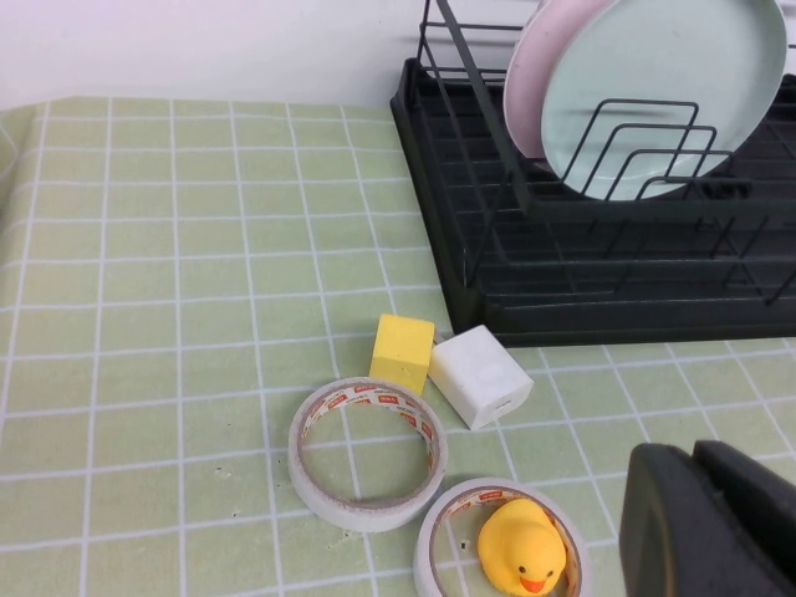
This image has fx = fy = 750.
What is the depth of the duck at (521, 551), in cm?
40.6
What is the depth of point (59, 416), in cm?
44.5
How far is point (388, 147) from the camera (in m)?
0.67
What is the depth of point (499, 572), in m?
0.40
